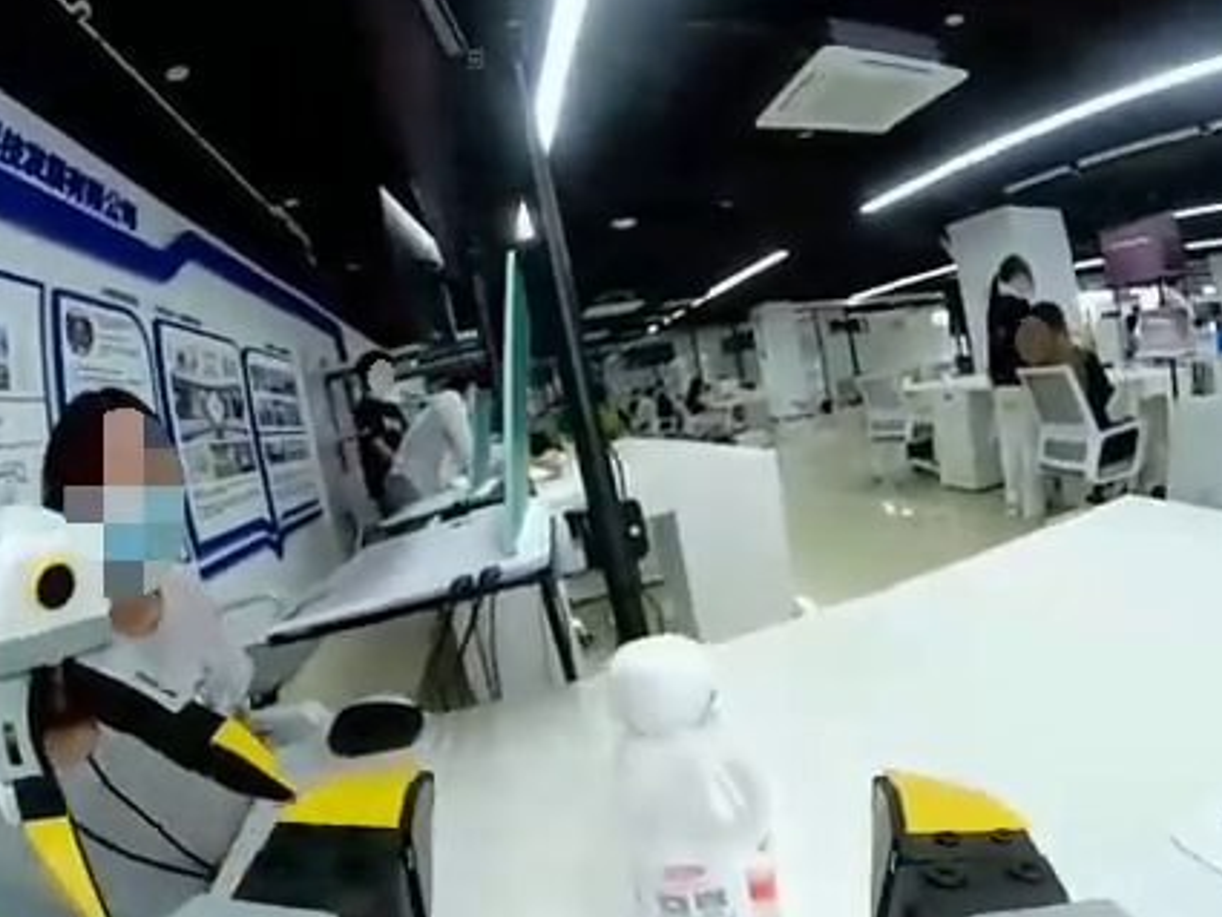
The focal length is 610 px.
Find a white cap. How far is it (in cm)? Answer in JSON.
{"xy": [659, 676], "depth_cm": 18.3}
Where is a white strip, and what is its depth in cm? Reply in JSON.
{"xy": [973, 159], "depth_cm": 343.4}
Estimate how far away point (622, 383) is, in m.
5.094
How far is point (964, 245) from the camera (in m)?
4.660
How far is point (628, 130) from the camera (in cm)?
322.9
